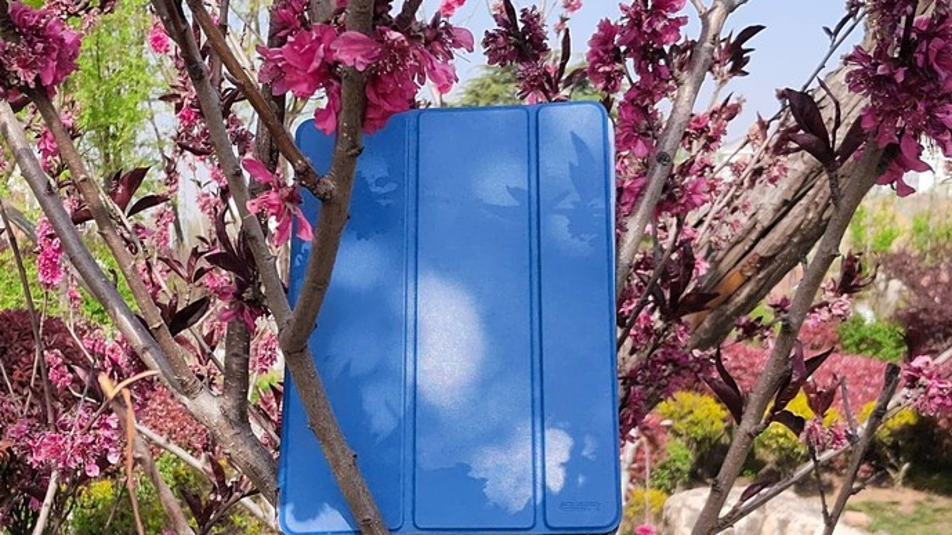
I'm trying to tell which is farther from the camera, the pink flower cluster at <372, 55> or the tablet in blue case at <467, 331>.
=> The tablet in blue case
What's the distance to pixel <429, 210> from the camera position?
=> 89.7 centimetres
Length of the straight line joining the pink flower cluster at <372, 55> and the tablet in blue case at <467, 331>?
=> 20.8 centimetres
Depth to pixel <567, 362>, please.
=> 88.1 centimetres
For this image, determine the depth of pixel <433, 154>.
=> 90.3 centimetres
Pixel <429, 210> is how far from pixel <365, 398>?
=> 12.3 centimetres
